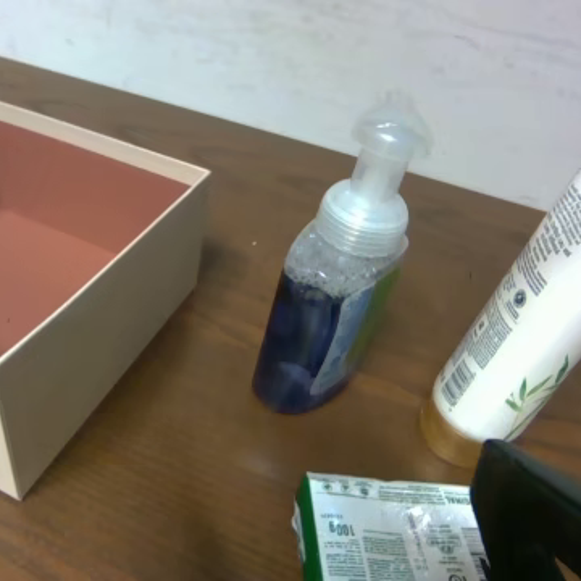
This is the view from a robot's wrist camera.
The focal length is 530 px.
Question: Rotating the image by a full turn, which half holds the green-and-white packet seen at 386,531, left or right?
Answer: right

Question: Scanning sideways across the image, starting from which edge, right or left, would the green-and-white packet seen at 386,531 turn up sooner?
Answer: right

